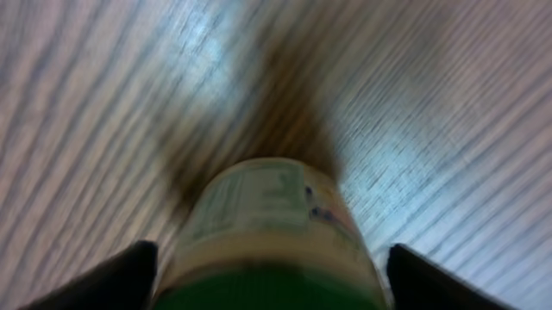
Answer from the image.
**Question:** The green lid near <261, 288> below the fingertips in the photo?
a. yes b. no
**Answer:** a. yes

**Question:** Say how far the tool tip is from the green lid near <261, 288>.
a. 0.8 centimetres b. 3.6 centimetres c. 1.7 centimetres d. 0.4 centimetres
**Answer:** b. 3.6 centimetres

